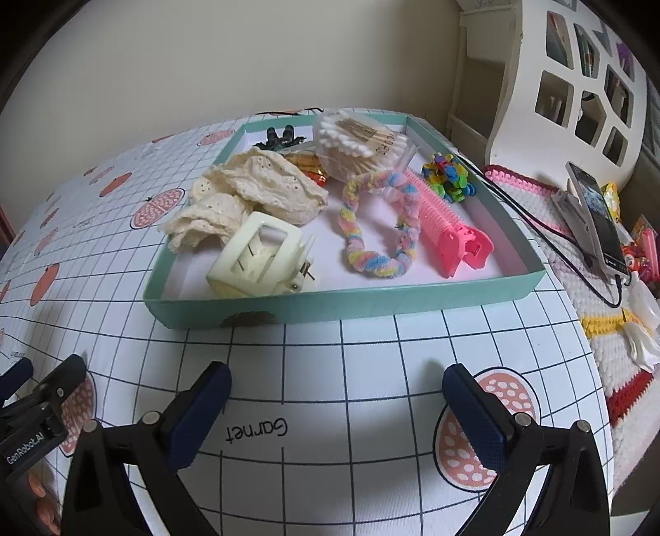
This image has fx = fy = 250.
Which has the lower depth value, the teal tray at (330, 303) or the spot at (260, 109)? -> teal tray at (330, 303)
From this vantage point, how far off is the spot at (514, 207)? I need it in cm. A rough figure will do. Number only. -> 21
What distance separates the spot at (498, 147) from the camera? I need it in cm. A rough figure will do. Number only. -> 24
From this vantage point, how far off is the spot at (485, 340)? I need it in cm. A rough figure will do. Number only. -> 12
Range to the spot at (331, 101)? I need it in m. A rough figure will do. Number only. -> 0.42
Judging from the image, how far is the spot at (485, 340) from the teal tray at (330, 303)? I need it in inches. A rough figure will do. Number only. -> 4
